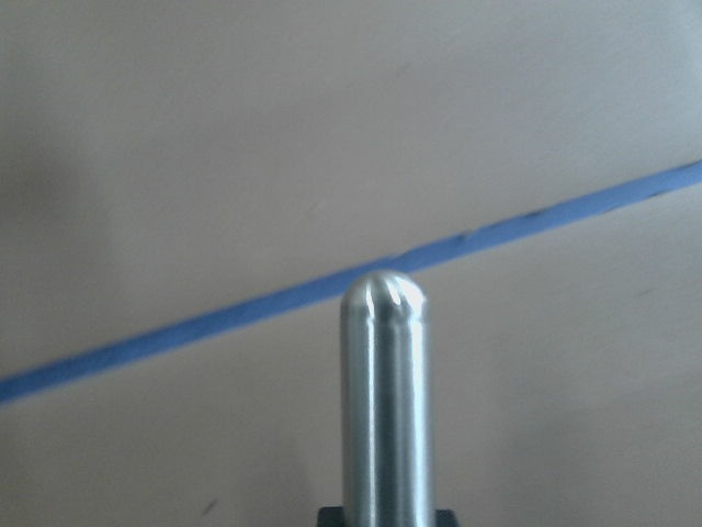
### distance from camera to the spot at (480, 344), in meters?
Around 0.206 m.

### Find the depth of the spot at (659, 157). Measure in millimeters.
I'd estimate 219 mm.

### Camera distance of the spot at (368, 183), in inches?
It's 8.3 in away.

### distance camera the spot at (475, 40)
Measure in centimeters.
I'd estimate 22.1 cm.

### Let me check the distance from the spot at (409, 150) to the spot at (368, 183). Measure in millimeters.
23 mm or so.

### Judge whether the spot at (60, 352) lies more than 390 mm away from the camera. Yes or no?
no

